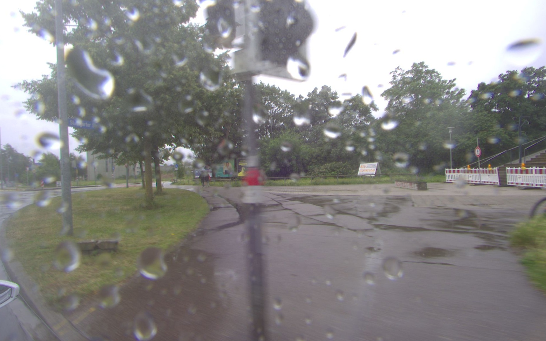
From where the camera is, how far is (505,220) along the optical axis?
715cm

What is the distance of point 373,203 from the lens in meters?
10.8

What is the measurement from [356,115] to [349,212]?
3777 centimetres

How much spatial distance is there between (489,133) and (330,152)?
1865cm

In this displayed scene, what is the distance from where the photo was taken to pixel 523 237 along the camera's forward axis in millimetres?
4922

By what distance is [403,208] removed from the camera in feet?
31.1

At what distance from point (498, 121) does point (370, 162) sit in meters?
15.3

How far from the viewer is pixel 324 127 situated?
1719 inches

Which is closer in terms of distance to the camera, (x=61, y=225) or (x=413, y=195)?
(x=61, y=225)

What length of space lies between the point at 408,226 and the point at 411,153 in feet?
113

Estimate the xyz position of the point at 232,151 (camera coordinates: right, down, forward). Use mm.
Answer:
(-6360, -2866, 45188)

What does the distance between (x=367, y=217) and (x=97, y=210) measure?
1072 cm

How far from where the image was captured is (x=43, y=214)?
34.8ft

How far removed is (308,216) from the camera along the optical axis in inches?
350

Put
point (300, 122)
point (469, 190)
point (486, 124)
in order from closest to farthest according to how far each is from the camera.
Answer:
1. point (469, 190)
2. point (486, 124)
3. point (300, 122)

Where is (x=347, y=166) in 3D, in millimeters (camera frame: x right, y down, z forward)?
(9535, -473, 36890)

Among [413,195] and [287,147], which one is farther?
[287,147]

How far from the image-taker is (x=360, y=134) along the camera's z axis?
37.6m

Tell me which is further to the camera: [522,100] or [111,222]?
[522,100]

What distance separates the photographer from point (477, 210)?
873cm

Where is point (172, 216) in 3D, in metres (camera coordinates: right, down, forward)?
(-3.49, 1.53, 9.94)

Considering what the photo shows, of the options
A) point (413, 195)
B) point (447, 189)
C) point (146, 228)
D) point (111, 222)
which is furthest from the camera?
point (447, 189)

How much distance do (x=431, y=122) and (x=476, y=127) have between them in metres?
4.83
